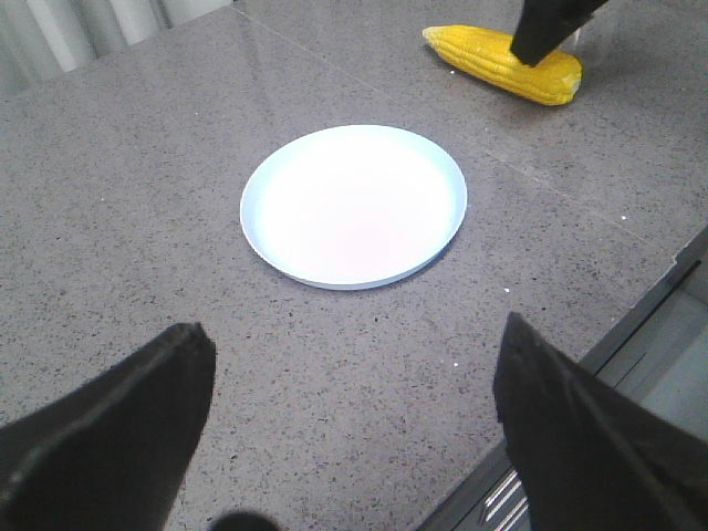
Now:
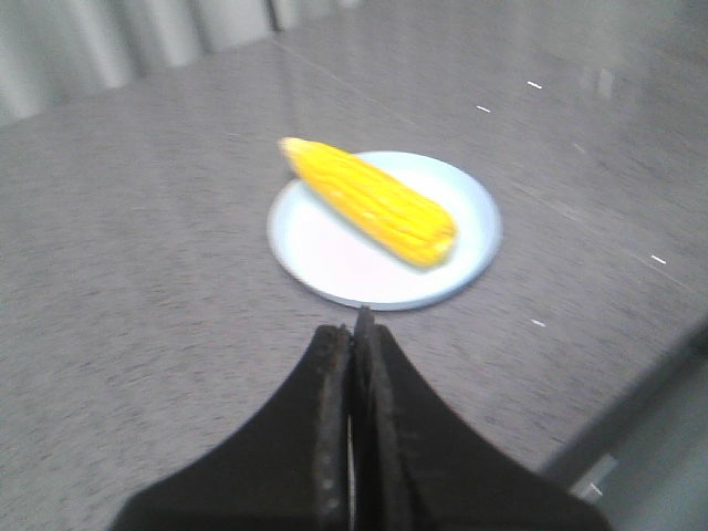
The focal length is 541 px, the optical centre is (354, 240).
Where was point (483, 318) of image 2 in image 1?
[454, 291]
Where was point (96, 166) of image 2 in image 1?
[59, 157]
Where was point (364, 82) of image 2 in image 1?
[330, 50]
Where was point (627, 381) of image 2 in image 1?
[595, 345]
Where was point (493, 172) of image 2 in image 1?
[462, 138]
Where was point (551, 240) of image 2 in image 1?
[520, 207]
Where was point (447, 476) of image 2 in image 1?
on the gripper
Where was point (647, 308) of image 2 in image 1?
[615, 270]
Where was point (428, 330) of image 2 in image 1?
[399, 307]
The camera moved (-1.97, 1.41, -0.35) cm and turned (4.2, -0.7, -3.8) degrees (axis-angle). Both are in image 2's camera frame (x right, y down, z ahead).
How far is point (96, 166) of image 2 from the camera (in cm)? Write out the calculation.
In image 1: (59, 157)
Lens distortion: small
Without the rotation = (59, 157) rotated by (-4.2, 0.7, 3.8) degrees = (75, 179)
Shift in x = 75 - 96 = -21 px
Pixels from centre = 75 - 354 = -279 px
Depth = (focal length * move right - pixels from centre * move ahead) / shift = (541 * (-1.97) - (-279) * (-0.35)) / (-21) = (-1065.77 - 97.65) / (-21) = -1163.42 / (-21) = 55.4 cm
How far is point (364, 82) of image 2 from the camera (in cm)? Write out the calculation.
In image 1: (330, 50)
Lens distortion: small
Without the rotation = (330, 50) rotated by (-4.2, 0.7, 3.8) degrees = (348, 93)
Shift in x = 348 - 364 = -16 px
Pixels from centre = 348 - 354 = -6 px
Depth = (focal length * move right - pixels from centre * move ahead) / shift = (541 * (-1.97) - (-6) * (-0.35)) / (-16) = (-1065.77 - 2.1) / (-16) = -1067.87 / (-16) = 66.7 cm
